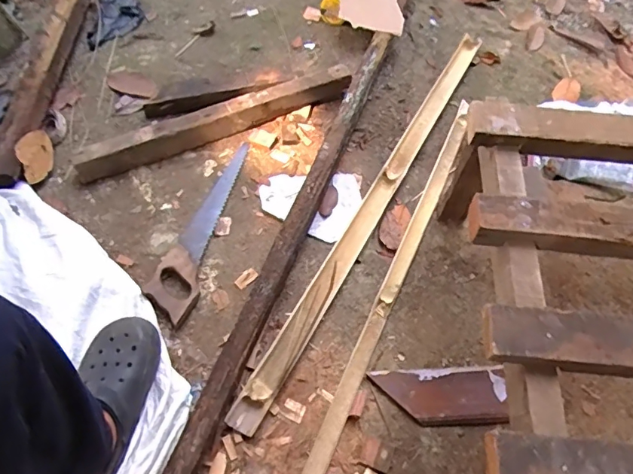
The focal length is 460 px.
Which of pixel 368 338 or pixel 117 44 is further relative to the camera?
pixel 117 44

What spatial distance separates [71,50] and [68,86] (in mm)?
127

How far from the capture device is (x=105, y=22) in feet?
4.131

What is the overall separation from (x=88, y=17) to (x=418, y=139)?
983 mm

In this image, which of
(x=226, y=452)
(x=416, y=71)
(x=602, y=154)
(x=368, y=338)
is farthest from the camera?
(x=416, y=71)

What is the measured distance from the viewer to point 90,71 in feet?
3.864

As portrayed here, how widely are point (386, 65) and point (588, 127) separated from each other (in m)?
0.632

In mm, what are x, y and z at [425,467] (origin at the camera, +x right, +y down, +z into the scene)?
(174, 370, 744)

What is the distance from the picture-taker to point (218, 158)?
1043mm

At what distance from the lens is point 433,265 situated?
0.921 m

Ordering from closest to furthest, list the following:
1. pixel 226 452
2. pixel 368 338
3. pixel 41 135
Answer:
1. pixel 226 452
2. pixel 368 338
3. pixel 41 135

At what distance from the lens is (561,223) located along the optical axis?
0.601 meters

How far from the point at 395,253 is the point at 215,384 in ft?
1.366

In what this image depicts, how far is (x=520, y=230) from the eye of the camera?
1.962 ft

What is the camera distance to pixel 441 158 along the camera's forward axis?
102.9cm

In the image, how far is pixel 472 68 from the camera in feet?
3.823

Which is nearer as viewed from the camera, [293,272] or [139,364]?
[139,364]

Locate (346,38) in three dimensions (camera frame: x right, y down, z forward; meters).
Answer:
(0.079, -0.529, 1.237)

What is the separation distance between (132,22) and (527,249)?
3.938ft

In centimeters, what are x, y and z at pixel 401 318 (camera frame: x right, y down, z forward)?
(15.7, 15.1, 86.1)

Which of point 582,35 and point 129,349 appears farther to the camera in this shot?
point 582,35

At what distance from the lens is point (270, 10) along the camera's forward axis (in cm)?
130.5

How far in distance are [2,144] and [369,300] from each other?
2.687ft
